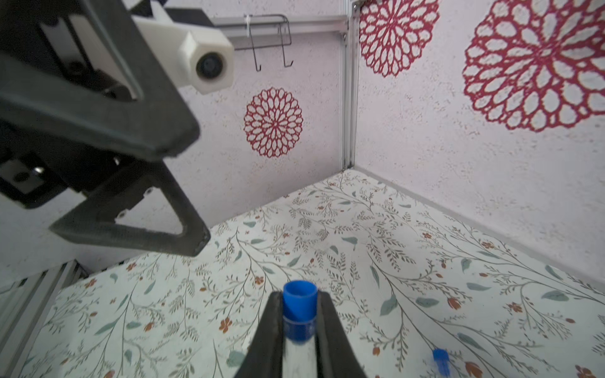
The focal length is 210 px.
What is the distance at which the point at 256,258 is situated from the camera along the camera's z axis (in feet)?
1.31

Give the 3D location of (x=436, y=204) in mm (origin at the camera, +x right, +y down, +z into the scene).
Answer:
(322, 46, 501)

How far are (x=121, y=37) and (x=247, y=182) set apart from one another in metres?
0.53

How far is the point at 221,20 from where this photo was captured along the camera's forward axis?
397 millimetres

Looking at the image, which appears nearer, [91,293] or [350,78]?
[91,293]

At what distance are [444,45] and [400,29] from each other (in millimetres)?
105

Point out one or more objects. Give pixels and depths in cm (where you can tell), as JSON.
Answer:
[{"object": "flowered mat", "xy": [377, 262], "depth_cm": 36.3}, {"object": "clear tube", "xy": [299, 327]}]

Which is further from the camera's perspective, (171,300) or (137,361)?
(171,300)

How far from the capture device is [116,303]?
346 millimetres

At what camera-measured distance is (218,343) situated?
0.28 meters

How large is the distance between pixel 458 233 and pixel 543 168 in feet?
0.52

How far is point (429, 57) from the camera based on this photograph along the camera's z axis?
0.43m

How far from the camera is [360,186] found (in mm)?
571

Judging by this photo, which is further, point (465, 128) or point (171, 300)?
point (465, 128)

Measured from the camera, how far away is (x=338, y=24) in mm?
521

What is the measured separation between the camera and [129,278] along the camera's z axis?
38.8cm

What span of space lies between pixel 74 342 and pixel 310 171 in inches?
22.73

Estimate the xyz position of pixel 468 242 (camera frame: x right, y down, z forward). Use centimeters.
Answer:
(30.2, 9.9, 37.9)
